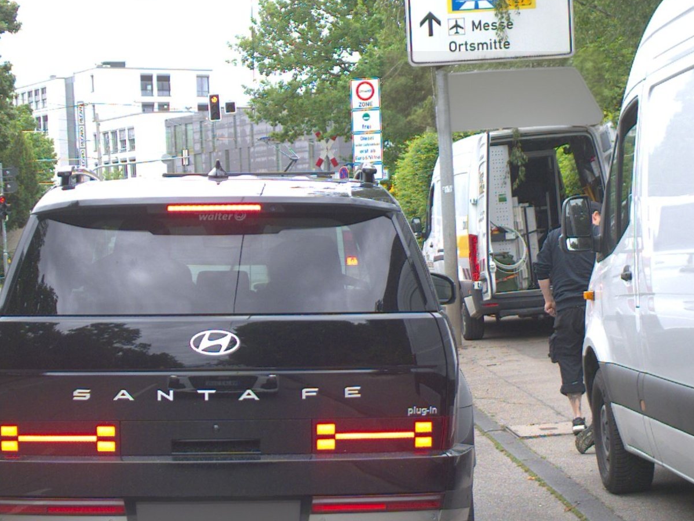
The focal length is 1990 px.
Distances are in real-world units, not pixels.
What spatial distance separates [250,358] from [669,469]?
3.68 m

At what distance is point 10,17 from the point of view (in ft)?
197

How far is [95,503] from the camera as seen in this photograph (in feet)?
21.9

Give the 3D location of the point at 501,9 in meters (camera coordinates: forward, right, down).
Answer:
(24.02, 1.87, -3.00)

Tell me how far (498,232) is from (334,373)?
17245 millimetres

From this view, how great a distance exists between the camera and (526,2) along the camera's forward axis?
2397 cm

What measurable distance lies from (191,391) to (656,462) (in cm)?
400

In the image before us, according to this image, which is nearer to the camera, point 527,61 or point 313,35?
point 527,61

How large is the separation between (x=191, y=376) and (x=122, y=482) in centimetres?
46

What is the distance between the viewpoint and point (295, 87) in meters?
68.6

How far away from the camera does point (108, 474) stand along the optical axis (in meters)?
6.59

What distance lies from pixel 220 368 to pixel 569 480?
5493 mm

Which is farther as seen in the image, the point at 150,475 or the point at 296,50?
the point at 296,50

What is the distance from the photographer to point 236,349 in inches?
257

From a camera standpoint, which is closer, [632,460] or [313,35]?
[632,460]

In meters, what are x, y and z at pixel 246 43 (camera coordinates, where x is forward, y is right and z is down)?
(63.44, -3.21, -6.87)

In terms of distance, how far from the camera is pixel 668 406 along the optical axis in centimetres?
948

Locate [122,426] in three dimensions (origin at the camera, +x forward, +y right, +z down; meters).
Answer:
(6.58, -0.75, 0.55)

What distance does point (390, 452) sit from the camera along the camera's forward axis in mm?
6736

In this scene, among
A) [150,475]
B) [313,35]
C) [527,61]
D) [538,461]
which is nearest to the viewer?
[150,475]

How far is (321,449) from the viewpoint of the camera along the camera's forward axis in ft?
21.9

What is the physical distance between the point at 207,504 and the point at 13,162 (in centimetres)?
6664

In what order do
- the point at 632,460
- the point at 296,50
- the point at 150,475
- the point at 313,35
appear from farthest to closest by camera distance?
the point at 313,35
the point at 296,50
the point at 632,460
the point at 150,475
